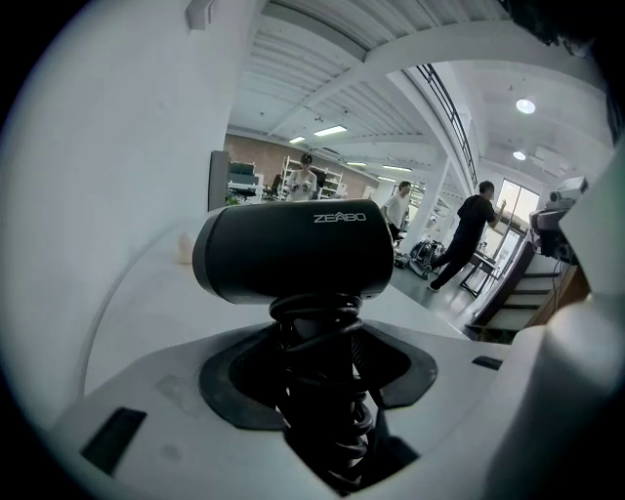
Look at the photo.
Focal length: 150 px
**How far are the black hair dryer at 292,252 and the spot at pixel 389,135 from each other? Round it.**
3.76 meters.

**depth of the black hair dryer at 292,252
Round it.**
0.09 meters.

**The spot at pixel 347,138 — depth? Round it.**
3.31 meters.

**Which one is more distant from the lens: the spot at pixel 223,197 or the spot at pixel 282,220?**
The spot at pixel 223,197.

